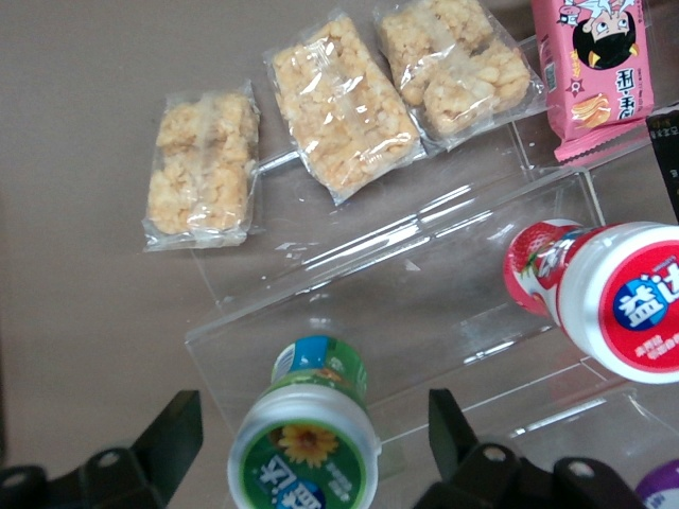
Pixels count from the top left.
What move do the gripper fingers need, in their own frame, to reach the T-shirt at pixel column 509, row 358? Can't see any T-shirt
